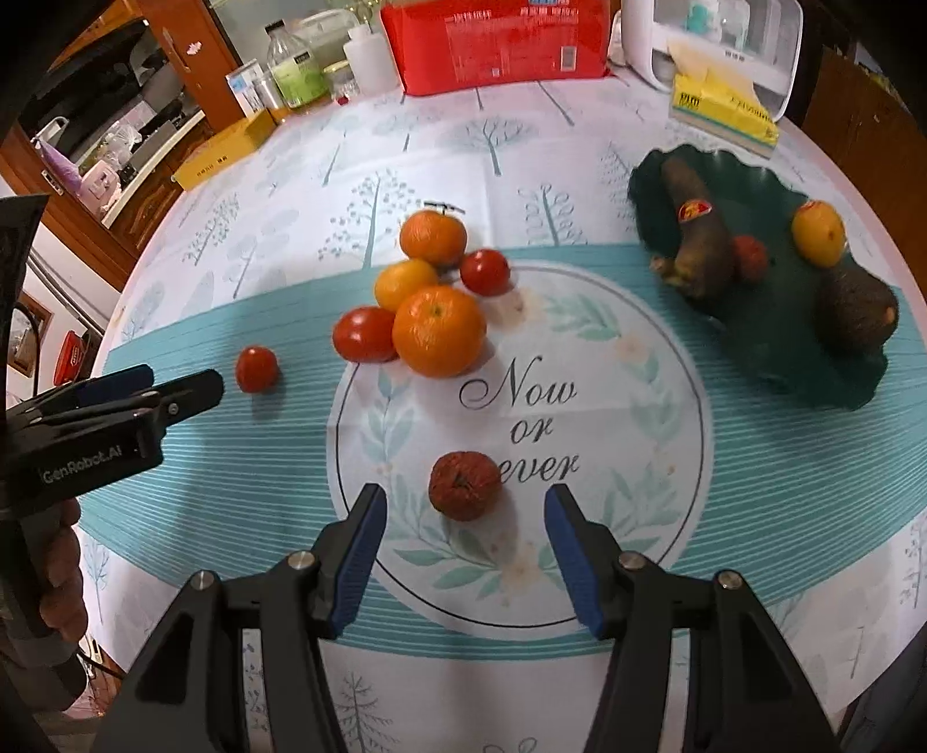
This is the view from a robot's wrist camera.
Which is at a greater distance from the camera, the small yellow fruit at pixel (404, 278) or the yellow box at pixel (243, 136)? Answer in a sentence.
Measured from the camera, the farther of the small yellow fruit at pixel (404, 278) and the yellow box at pixel (243, 136) is the yellow box.
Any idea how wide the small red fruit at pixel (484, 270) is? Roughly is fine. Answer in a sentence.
To fit around the small red fruit at pixel (484, 270), the fingers should spread 27 millimetres.
